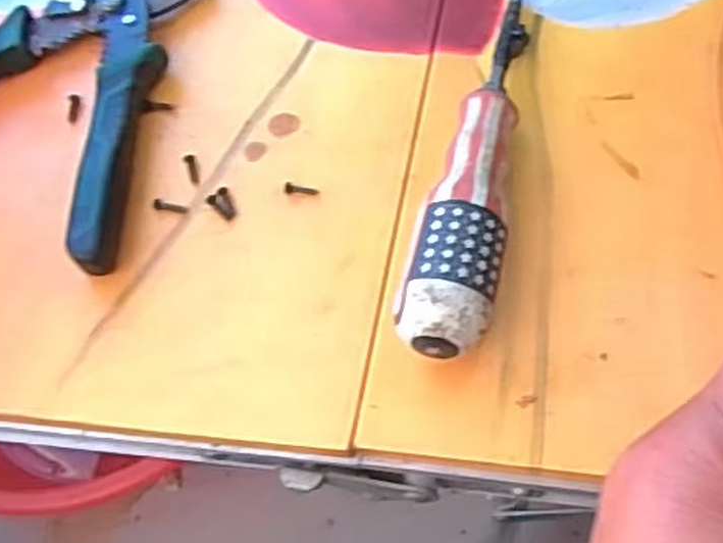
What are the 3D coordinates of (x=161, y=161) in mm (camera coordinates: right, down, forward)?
(-79, -46, 354)

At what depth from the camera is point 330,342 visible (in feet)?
1.005

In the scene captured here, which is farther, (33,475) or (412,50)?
(33,475)

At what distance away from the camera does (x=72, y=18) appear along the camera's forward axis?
15.27 inches

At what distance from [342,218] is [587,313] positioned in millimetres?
104

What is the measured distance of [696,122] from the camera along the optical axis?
33.4 cm

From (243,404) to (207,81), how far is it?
0.499 ft

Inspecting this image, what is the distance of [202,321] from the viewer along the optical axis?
31.8cm

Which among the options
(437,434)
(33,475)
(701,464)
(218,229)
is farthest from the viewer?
(33,475)

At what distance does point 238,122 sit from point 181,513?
0.569m

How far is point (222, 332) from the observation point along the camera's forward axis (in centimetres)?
31.6

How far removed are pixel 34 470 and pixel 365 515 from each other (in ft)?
0.939

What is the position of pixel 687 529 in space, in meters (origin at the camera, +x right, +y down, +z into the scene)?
(0.062, 0.049, 0.148)

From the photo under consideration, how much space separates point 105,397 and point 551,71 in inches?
8.78

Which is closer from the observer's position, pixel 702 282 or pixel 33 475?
pixel 702 282

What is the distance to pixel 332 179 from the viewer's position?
340 mm

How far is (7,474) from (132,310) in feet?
1.571

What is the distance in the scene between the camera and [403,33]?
1.226 ft

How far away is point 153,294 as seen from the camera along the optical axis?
0.328 meters

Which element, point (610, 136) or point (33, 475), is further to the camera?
point (33, 475)

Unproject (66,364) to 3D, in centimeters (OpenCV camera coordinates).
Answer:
(-10.2, 3.3, 32.1)

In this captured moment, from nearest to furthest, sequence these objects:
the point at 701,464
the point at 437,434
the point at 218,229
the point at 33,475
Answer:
the point at 701,464 < the point at 437,434 < the point at 218,229 < the point at 33,475

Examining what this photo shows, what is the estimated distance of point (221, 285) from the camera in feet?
1.064
